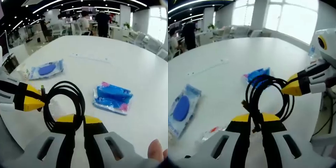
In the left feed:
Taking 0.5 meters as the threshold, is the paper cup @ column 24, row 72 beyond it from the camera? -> No.
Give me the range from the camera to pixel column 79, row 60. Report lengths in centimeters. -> I'd say 41.9 centimeters.
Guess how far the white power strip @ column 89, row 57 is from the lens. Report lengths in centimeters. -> 43.8 centimeters or so.
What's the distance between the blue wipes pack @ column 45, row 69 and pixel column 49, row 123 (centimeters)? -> approx 30.7 centimeters
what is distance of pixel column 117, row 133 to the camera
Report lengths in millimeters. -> It's about 173 millimeters away.
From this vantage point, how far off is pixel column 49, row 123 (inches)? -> Depth: 5.4 inches.
